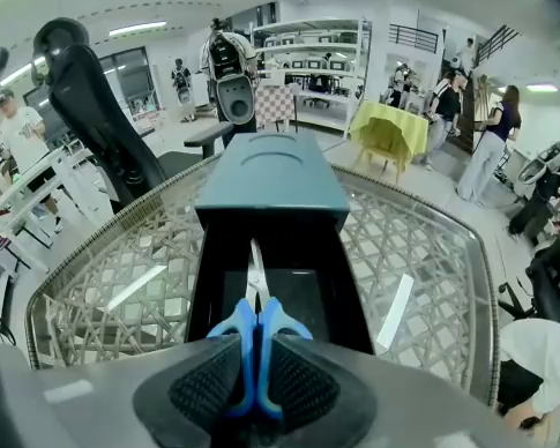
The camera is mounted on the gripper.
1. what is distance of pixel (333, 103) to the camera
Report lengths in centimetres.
~394.7 centimetres.
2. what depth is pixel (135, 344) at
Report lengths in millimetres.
~124 millimetres.
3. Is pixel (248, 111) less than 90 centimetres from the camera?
No.
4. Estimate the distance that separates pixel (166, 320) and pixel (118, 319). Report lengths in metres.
~0.073 metres.
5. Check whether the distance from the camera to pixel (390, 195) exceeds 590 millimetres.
No.
